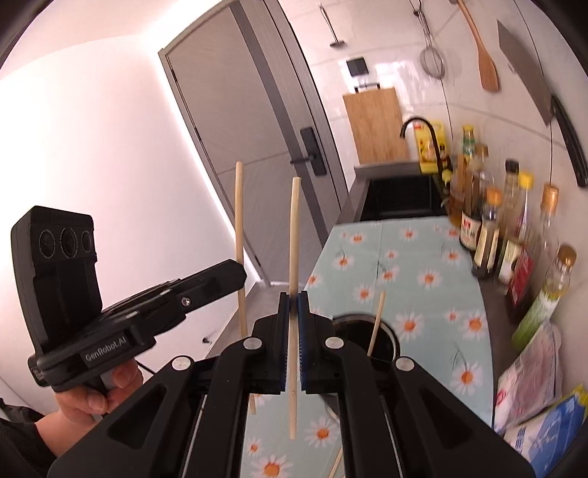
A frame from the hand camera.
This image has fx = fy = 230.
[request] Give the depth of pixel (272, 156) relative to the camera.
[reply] 128.1 cm.
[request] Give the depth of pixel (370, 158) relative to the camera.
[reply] 102.8 cm.
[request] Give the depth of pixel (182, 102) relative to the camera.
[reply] 122.0 cm.
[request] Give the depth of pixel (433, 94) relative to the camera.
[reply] 72.1 cm.
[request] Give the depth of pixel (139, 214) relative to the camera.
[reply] 111.0 cm.
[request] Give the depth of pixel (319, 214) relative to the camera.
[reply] 139.7 cm.
